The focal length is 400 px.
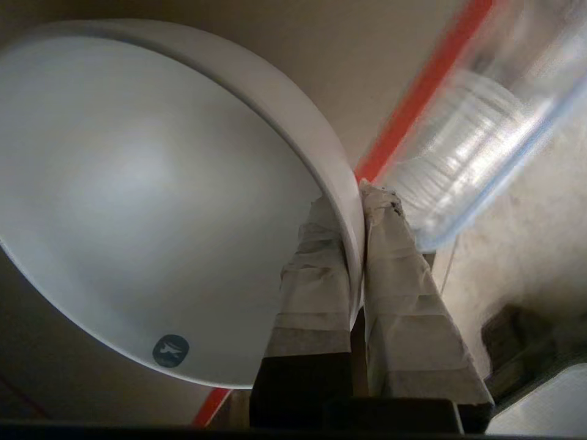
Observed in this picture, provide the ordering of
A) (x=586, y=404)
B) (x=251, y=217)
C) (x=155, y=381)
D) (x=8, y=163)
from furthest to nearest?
(x=586, y=404), (x=155, y=381), (x=251, y=217), (x=8, y=163)

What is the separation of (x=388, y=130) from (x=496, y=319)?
60.1 cm

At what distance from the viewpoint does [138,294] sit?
0.549 ft

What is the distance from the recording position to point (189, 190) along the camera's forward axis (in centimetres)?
16.7

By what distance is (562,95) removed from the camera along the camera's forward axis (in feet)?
0.907

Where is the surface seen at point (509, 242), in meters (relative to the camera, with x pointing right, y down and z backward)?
(0.354, 0.038, -0.624)

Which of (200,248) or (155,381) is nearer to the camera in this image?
(200,248)

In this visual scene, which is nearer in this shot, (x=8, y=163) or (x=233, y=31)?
(x=8, y=163)

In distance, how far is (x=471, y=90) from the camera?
1.066ft

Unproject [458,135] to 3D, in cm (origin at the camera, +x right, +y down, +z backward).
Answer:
(14.3, -7.2, -33.3)

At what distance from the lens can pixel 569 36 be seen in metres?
0.268

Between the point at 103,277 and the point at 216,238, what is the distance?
0.046 m

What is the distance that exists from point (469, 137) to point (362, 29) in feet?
0.721

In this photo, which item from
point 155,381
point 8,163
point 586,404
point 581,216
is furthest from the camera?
point 581,216

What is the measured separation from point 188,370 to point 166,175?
78 millimetres

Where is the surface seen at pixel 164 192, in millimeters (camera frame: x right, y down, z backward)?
(-52, -11, -166)

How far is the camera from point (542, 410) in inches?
17.02

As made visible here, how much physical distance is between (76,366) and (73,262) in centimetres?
20.2

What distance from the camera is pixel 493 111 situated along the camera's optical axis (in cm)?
31.3

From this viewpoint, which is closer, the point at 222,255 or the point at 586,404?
the point at 222,255

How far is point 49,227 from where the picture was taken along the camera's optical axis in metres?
0.151

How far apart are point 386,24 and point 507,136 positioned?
0.711 feet

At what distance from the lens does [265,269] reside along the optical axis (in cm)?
17.2
